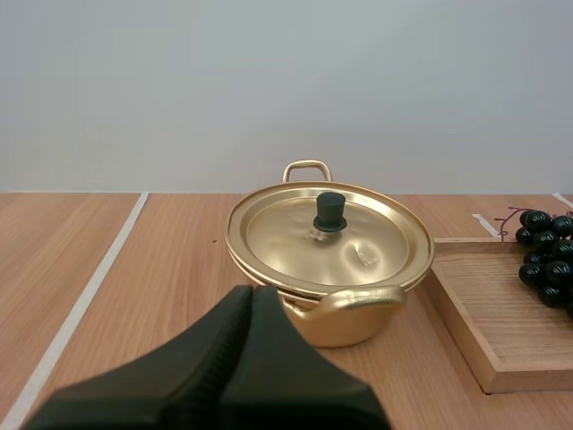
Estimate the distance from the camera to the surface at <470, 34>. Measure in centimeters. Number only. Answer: 40
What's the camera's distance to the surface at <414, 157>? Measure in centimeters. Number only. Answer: 48
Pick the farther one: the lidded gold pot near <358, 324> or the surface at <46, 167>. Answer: surface at <46, 167>
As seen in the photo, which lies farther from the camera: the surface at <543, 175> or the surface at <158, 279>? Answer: surface at <543, 175>
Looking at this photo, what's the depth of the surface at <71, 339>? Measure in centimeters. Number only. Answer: 27
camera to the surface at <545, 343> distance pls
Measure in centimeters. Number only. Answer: 27
